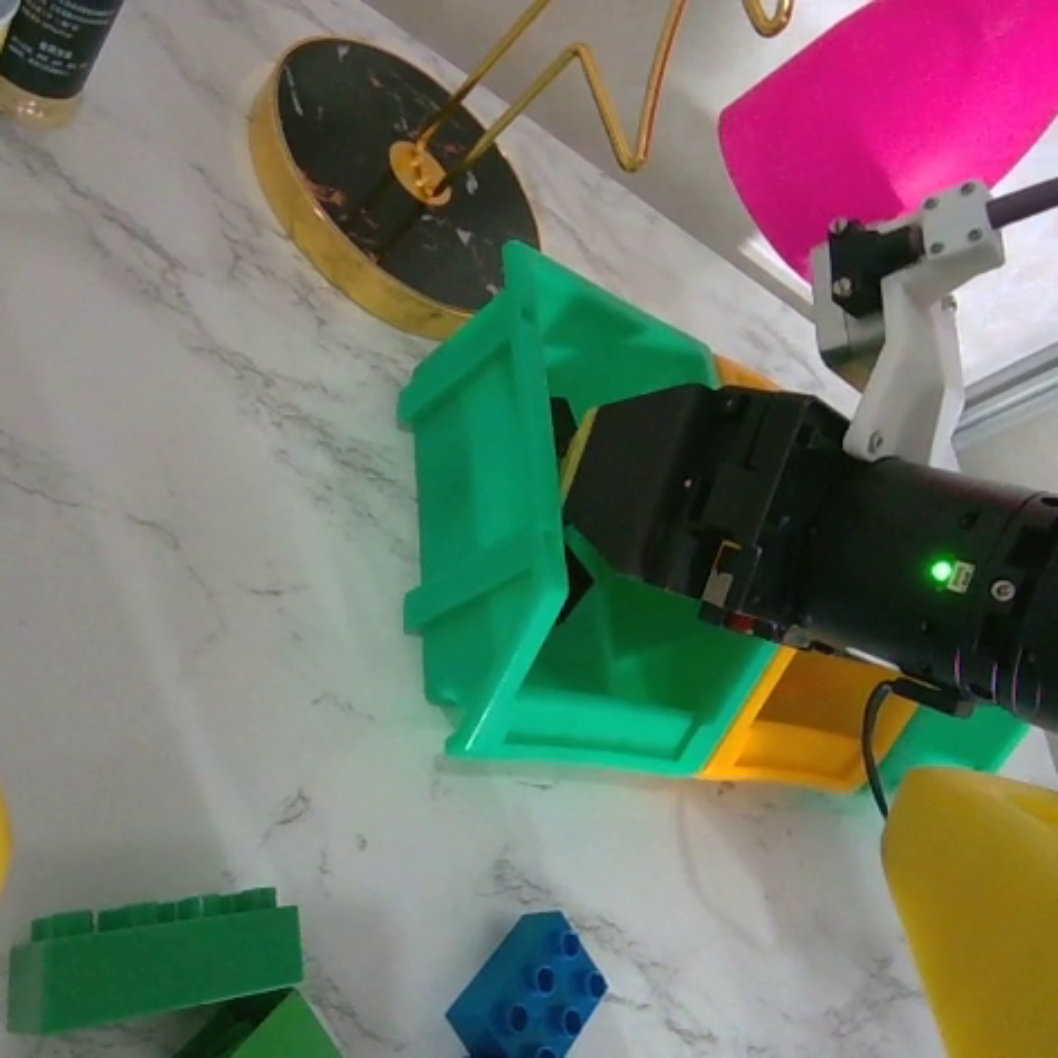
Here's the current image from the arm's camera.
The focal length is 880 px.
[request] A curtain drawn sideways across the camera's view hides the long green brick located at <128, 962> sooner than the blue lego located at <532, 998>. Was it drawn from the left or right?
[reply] left
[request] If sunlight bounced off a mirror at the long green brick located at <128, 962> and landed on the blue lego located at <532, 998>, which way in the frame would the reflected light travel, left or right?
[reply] right
